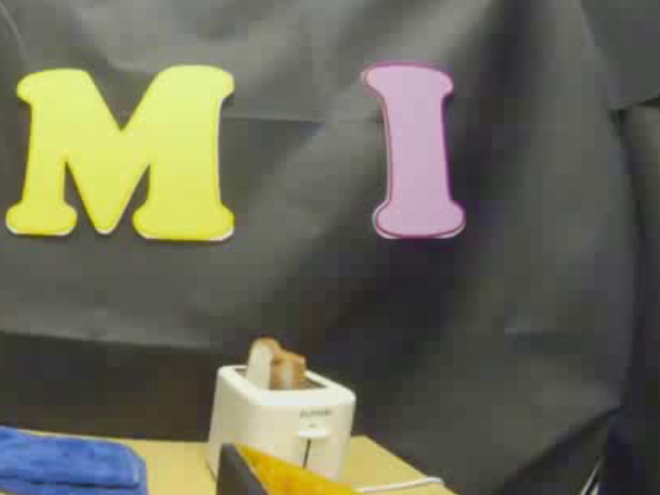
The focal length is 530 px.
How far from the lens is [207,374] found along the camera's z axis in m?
0.724

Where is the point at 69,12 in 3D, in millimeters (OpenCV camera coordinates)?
(-417, -480, 720)

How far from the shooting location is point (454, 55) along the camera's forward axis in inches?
32.59

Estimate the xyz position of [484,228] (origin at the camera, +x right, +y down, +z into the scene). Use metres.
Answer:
(0.263, -0.031, 0.817)

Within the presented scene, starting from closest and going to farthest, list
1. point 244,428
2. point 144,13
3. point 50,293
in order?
point 244,428, point 50,293, point 144,13

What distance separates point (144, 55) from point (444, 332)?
70.3 centimetres

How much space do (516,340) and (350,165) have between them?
435 mm

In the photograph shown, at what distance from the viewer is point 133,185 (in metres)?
0.721

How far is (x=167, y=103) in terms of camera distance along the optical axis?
740 mm

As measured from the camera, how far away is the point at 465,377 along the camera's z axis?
0.812 metres

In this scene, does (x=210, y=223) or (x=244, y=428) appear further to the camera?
(x=210, y=223)

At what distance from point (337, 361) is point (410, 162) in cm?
35.6

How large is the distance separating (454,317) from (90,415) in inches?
23.40

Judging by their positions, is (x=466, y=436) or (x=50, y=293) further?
(x=466, y=436)

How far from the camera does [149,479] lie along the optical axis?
0.578m

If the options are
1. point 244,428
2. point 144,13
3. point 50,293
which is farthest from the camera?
point 144,13

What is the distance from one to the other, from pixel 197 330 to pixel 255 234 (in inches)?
7.13

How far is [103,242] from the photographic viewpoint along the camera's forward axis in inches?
27.64

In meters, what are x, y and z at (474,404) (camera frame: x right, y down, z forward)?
(0.272, 0.288, 0.811)

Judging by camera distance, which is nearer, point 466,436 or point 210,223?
point 210,223

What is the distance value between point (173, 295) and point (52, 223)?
0.229m

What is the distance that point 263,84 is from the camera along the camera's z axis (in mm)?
774

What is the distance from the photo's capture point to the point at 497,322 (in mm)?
820
